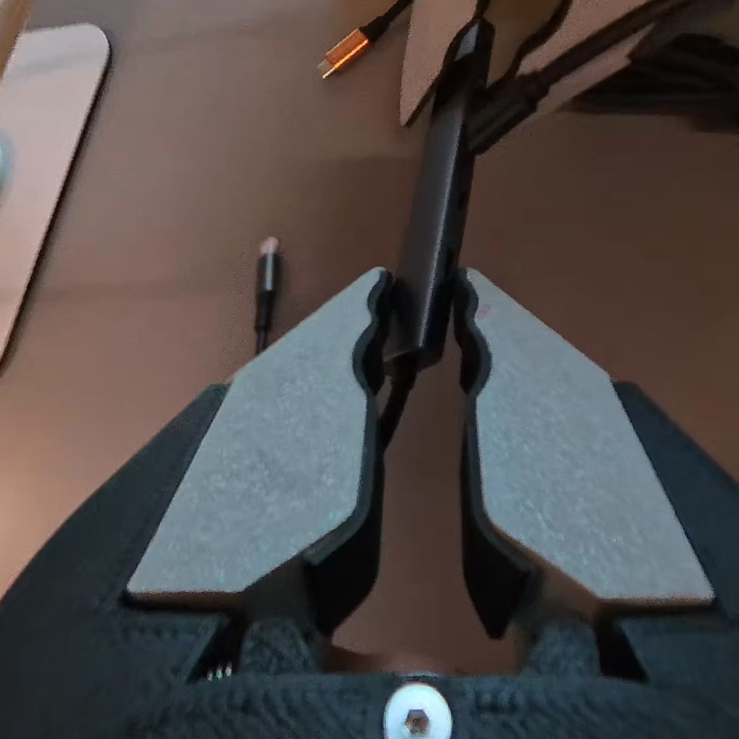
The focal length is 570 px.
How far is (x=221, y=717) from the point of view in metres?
0.054

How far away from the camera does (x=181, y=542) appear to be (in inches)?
2.91

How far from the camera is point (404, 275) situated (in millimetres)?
147

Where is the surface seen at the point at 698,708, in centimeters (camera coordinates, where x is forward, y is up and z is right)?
(5.1, -3.0, 3.0)

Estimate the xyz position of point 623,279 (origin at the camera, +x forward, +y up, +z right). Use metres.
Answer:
(0.194, 0.033, 0.092)

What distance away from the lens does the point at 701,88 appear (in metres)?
0.194

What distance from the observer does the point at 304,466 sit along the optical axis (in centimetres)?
8.2

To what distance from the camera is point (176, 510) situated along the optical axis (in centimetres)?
7.8

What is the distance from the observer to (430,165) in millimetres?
156

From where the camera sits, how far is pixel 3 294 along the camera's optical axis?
0.310 metres

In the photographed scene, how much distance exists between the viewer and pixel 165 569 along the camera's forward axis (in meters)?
0.071
